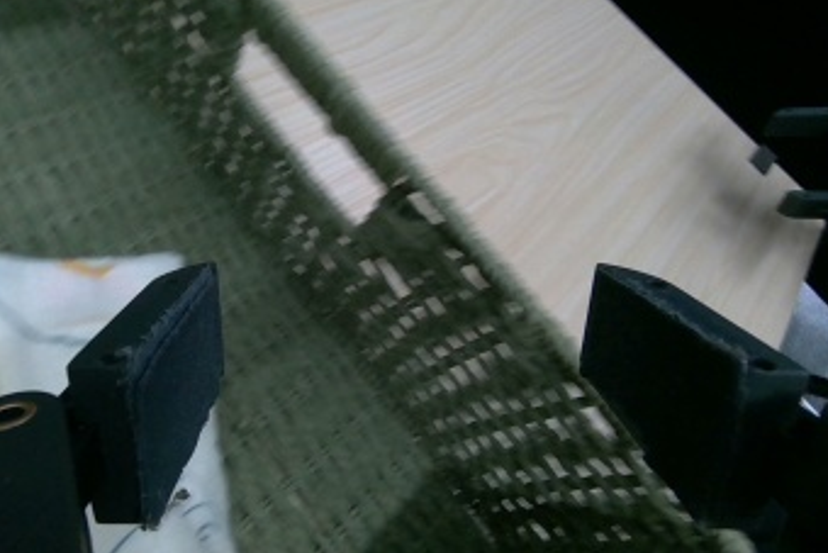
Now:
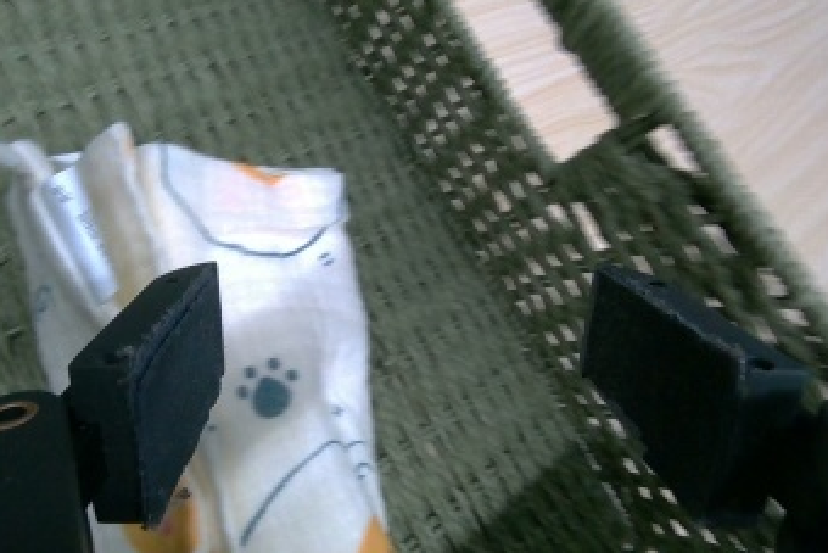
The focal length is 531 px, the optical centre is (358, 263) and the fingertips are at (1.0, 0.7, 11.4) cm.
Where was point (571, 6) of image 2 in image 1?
[326, 101]
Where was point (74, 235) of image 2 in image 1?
out of view
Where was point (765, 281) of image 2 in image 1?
[507, 306]
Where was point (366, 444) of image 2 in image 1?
[212, 505]
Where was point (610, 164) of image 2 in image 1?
[390, 223]
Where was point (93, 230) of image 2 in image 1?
out of view
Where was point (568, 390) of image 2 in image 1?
[419, 425]
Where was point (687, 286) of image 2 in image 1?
[464, 320]
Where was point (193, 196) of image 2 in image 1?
[14, 297]
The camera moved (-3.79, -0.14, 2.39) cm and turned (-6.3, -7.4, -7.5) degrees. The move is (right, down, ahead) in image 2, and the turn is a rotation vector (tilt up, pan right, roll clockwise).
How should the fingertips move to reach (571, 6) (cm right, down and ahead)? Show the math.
Match in image 1: (326, 101)
Lens distortion: small
Without the rotation = (326, 101) rotated by (6.3, 7.4, 7.5) degrees = (421, 36)
Parallax in x = 421 - 571 = -150 px
Pixels from centre = 421 - 358 = 63 px
Depth = (focal length · move right - pixels from centre · move ahead) / parallax = (531 · (-3.79) - 63 · 2.39) / (-150) = (-2012.49 - 150.57) / (-150) = -2163.06 / (-150) = 14.4 cm
Right of the camera = (x - centre x) · depth / focal length = (571 - 358) · 14.4 / 531 = 5.8 cm
Down from the camera = (y - centre y) · depth / focal length = (6 - 263) · 14.4 / 531 = -7.0 cm
Offset = (right, down, depth) - fingertips = (5.8, -7.0, 14.4) - (1.0, 0.7, 11.4) = (4.8, -7.7, 3.0) cm
If I closed now, would that point be between the fingertips? no
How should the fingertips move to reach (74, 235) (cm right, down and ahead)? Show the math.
Match in image 1: out of view, so can't triangulate
Depth by eye ≈ 12.8 cm
Right of the camera = (x - centre x) · depth / focal length = (74 - 358) · 12.8 / 531 = -6.8 cm
Down from the camera = (y - centre y) · depth / focal length = (235 - 263) · 12.8 / 531 = -0.7 cm
Offset = (right, down, depth) - fingertips = (-6.8, -0.7, 12.8) - (1.0, 0.7, 11.4) = (-7.8, -1.4, 1.4) cm
If I closed now, would that point be between the fingertips? no
